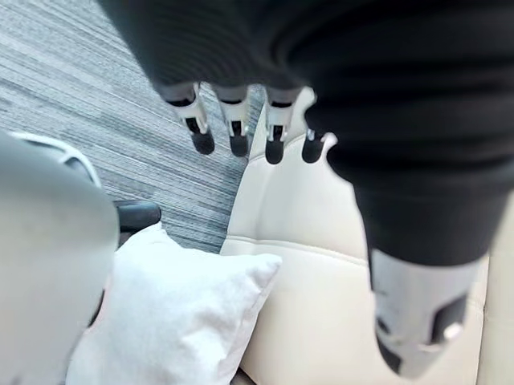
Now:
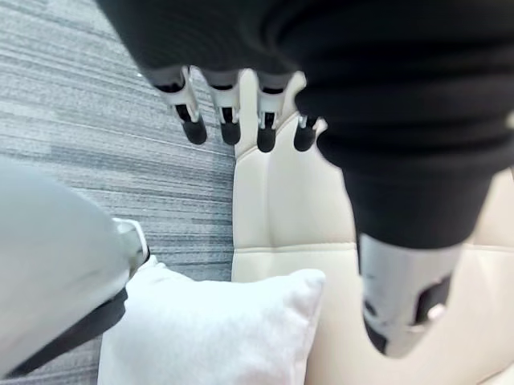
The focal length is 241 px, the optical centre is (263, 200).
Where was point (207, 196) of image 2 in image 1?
[216, 185]
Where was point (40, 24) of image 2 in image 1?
hidden
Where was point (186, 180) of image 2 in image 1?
[203, 167]
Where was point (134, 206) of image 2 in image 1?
[154, 178]
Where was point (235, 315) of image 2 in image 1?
[208, 273]
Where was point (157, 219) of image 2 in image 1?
[170, 193]
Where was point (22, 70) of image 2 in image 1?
[95, 46]
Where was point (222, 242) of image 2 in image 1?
[218, 228]
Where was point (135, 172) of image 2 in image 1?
[162, 150]
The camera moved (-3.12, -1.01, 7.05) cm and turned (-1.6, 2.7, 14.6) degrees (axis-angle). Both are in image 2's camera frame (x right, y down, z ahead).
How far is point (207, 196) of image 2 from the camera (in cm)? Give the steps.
Same point in image 1: (216, 185)
Lens distortion: small
With the camera's turn undone = (216, 185) rotated by (1.6, -2.7, -14.6) degrees = (201, 192)
Shift in x = 201 − 207 = -6 px, too small to triangulate
Depth ≈ 56.7 cm
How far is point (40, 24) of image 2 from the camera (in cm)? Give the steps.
Same point in image 1: hidden, so can't triangulate
Depth ≈ 46.5 cm
